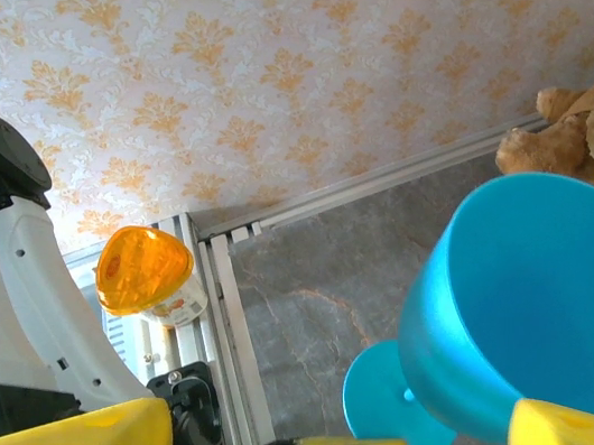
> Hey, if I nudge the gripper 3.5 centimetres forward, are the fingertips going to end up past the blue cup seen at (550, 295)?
No.
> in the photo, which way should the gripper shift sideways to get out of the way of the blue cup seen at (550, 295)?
Left.
